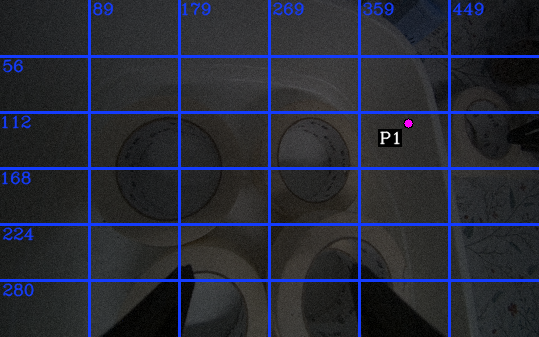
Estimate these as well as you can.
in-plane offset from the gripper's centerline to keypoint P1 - right by 13.4 cm / up by 4.2 cm
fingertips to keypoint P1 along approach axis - 11.7 cm
